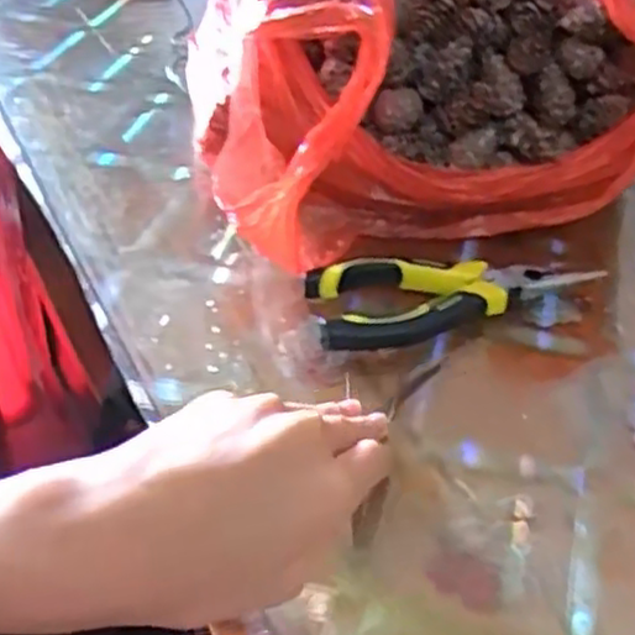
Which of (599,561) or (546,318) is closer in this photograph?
(599,561)

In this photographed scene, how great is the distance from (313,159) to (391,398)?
0.402ft

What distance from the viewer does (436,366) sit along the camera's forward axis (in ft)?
1.357

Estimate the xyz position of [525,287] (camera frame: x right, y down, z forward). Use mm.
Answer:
(108, -16, 444)

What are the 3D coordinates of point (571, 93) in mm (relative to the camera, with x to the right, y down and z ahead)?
(136, -120, 451)

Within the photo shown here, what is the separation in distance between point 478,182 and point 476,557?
0.196 metres

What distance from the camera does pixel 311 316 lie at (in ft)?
1.434

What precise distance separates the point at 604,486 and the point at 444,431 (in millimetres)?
71

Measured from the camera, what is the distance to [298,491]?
0.286 meters

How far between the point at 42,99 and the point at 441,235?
0.293m

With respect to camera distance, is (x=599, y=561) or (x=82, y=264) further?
(x=82, y=264)

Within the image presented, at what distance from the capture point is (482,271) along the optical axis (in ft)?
1.437

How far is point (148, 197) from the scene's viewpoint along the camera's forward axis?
0.507 meters

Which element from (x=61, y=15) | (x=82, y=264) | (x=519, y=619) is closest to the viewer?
(x=519, y=619)

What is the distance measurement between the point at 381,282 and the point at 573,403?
0.366 ft

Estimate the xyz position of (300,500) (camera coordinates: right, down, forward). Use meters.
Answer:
(-0.005, 0.059, 0.287)

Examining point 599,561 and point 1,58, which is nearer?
point 599,561

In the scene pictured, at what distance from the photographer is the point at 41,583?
0.259 meters

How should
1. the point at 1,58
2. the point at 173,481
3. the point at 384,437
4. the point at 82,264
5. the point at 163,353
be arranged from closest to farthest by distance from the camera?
the point at 173,481, the point at 384,437, the point at 163,353, the point at 82,264, the point at 1,58

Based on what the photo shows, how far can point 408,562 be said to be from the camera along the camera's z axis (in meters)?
0.339

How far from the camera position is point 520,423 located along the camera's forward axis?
1.277ft

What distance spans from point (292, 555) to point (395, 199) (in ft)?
0.809

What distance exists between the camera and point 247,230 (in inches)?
17.41
